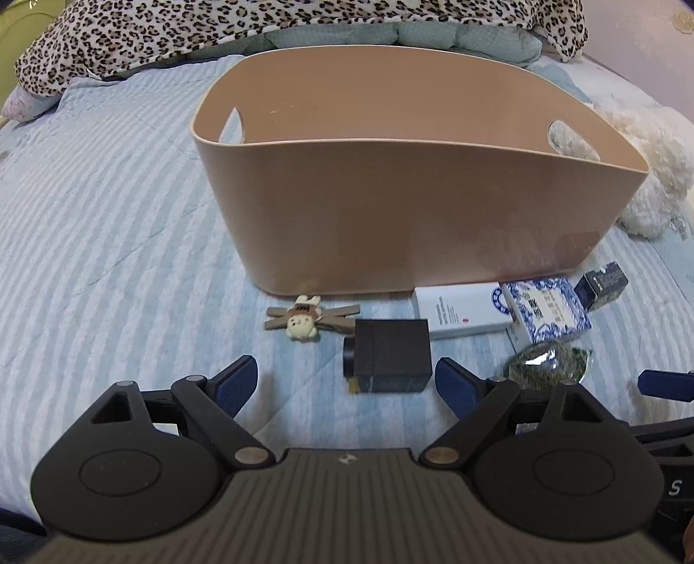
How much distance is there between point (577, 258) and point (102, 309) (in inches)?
13.74

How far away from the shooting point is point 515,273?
7.64 inches

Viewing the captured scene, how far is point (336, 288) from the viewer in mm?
188

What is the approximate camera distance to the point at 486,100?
26.9 centimetres

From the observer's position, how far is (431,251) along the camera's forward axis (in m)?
0.164

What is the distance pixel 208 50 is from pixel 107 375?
0.686 meters

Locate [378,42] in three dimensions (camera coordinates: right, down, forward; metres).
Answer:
(0.069, -0.553, 0.592)

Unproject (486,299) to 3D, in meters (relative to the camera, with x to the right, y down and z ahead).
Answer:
(0.085, 0.010, 0.186)

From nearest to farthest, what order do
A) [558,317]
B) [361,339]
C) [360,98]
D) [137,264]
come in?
[361,339] → [558,317] → [137,264] → [360,98]

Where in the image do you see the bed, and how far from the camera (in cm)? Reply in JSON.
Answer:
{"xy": [109, 226], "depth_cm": 23.3}

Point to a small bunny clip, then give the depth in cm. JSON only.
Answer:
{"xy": [304, 321], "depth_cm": 17.7}

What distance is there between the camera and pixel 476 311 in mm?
182

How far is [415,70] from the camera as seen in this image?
24.7 cm

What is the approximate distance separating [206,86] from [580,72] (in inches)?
33.30

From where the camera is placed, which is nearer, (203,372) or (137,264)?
(203,372)

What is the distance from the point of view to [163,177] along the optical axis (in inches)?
10.74

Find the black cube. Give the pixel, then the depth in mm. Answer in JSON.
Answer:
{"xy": [391, 356], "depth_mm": 150}

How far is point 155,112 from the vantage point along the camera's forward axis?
14.80 inches

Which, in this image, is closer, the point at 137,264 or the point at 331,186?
the point at 331,186

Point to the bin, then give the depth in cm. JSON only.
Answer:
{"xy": [417, 217], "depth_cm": 14.2}

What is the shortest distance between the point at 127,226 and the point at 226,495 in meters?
0.267
